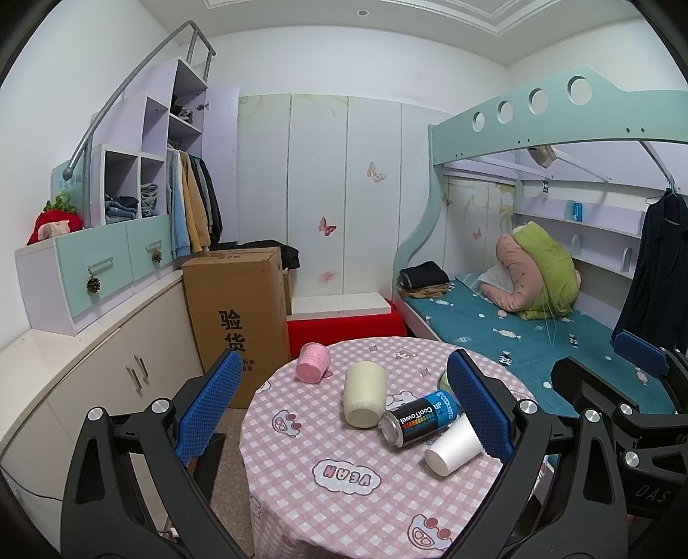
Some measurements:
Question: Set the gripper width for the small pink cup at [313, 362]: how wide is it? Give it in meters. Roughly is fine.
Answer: 0.06 m.

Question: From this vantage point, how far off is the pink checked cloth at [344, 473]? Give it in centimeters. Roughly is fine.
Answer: 30 cm.

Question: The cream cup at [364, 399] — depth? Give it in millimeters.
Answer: 383 mm.

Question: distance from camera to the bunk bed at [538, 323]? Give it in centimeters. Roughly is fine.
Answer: 127 cm.

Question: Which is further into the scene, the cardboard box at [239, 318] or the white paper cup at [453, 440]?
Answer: The cardboard box.

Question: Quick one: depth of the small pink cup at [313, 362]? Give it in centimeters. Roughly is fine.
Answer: 51 cm.

